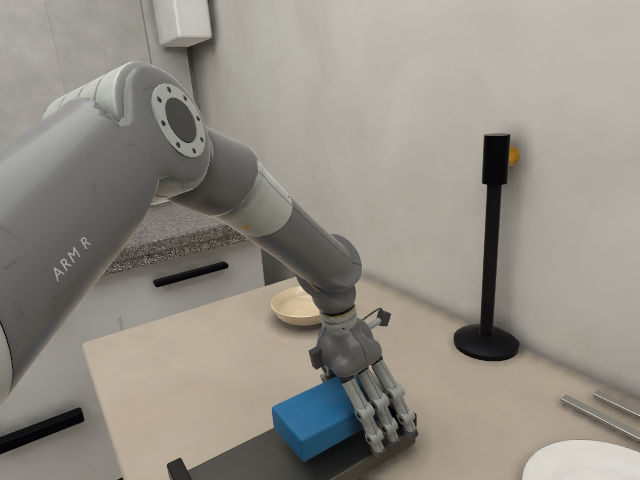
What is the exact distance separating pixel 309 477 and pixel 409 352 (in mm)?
445

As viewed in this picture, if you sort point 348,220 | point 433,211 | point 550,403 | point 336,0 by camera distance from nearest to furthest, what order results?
1. point 550,403
2. point 433,211
3. point 336,0
4. point 348,220

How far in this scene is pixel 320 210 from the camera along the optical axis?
65.20 inches

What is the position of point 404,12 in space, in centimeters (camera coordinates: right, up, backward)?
(21.0, 56.5, -111.8)

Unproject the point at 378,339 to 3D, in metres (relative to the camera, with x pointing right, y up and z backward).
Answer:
(0.146, -0.249, -1.127)

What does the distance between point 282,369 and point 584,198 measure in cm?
72.0

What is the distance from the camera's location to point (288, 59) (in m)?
1.605

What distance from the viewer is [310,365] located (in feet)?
3.408

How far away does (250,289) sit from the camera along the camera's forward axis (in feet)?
5.734

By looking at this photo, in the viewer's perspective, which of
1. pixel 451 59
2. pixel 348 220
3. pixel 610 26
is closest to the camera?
pixel 610 26

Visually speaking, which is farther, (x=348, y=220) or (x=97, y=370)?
(x=348, y=220)

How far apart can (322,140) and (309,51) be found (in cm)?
29.1

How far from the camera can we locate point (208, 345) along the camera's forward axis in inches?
45.41

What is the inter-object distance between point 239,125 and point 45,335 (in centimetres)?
195.3

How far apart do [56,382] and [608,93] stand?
164.5cm

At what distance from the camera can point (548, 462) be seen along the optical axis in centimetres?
71.7

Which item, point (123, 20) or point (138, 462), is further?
point (123, 20)

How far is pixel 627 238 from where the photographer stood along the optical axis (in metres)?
0.809

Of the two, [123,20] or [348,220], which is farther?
[123,20]

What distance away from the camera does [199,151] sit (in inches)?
14.20

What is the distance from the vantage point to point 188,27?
6.496 ft

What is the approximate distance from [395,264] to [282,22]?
3.082ft

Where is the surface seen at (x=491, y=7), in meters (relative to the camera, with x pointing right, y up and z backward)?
(0.352, 0.478, -0.925)
